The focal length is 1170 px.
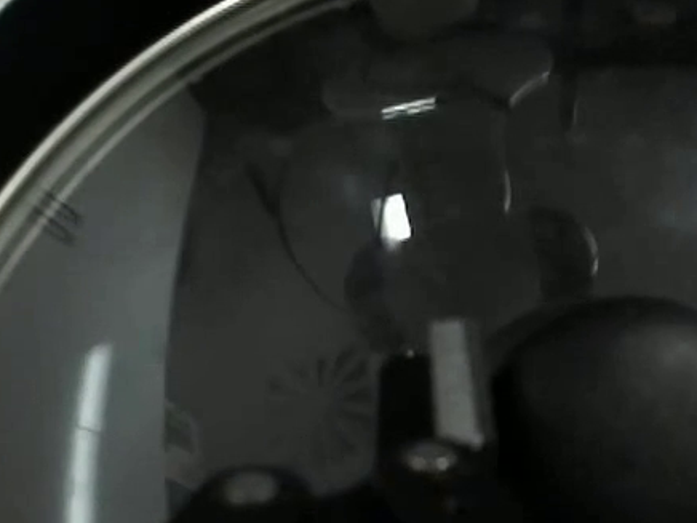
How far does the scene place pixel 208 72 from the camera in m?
0.215

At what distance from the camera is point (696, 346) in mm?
160

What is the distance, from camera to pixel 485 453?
0.129 m

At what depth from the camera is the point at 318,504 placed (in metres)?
0.124

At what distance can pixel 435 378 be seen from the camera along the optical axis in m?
0.150

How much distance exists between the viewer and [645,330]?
0.531 feet

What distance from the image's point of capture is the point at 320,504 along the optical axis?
124 millimetres

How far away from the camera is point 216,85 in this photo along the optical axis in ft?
0.706
